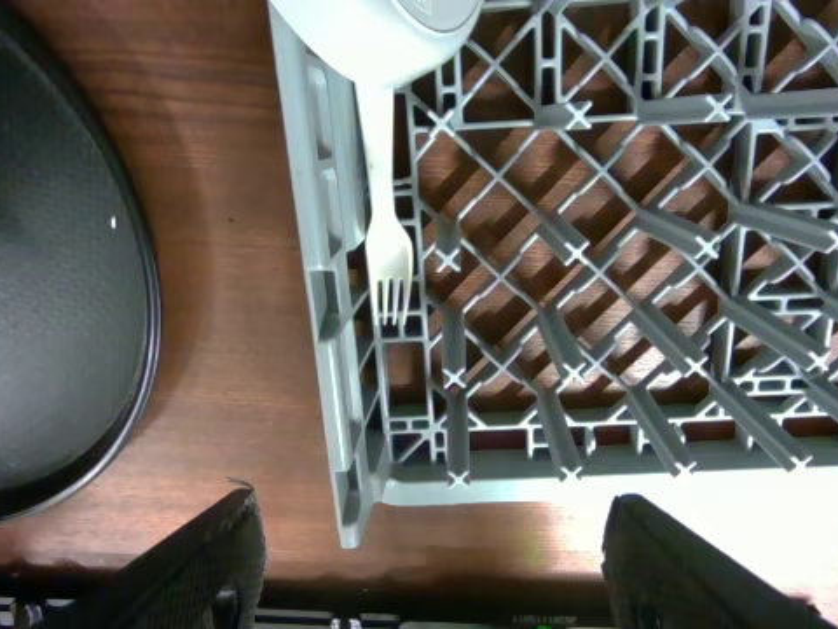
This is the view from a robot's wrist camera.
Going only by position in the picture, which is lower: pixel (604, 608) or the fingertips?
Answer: Pixel (604, 608)
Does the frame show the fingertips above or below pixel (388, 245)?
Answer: Below
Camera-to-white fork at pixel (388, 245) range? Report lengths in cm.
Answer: 29.8 cm
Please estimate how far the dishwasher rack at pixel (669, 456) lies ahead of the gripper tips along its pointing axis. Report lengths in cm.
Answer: 14.5 cm
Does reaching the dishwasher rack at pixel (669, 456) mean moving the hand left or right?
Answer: Right
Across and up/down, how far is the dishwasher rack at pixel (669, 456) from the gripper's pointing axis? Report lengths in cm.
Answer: 11.1 cm right and 10.2 cm down
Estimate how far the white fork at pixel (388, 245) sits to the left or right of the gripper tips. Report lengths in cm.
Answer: 2.6 cm left
